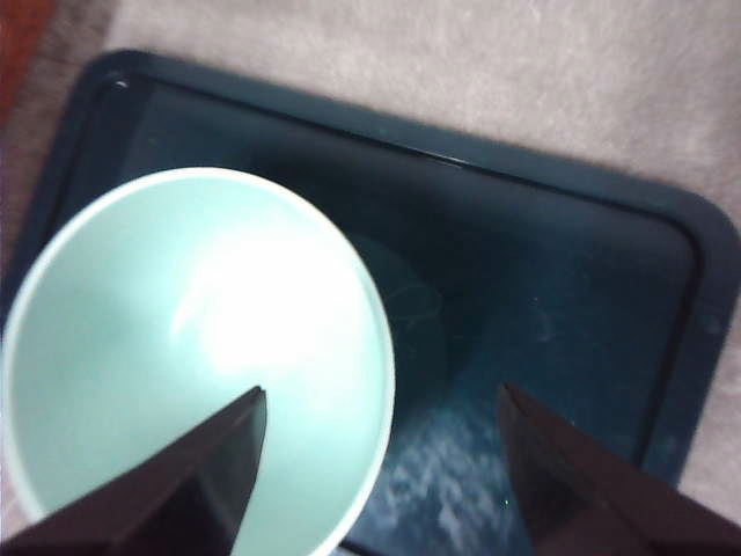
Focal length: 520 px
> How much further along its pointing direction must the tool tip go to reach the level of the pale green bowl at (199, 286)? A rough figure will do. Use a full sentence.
The approach depth from the fingertips to the pale green bowl at (199, 286) is about 8 cm.
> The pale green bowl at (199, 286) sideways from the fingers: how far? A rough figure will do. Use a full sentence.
The horizontal offset in the image from the tool tip to the pale green bowl at (199, 286) is 7 cm left.
